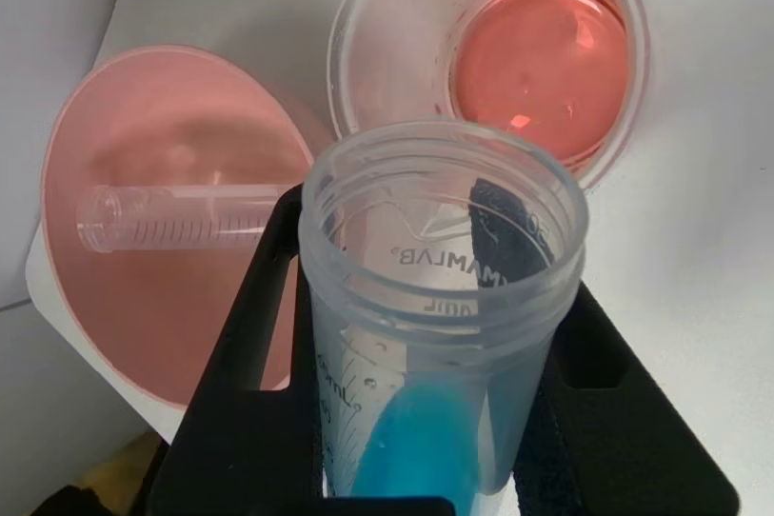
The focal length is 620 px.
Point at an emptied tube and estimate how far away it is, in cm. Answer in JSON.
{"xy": [179, 215], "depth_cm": 28.2}
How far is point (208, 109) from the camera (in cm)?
29.0
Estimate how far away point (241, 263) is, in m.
0.316
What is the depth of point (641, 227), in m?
0.242
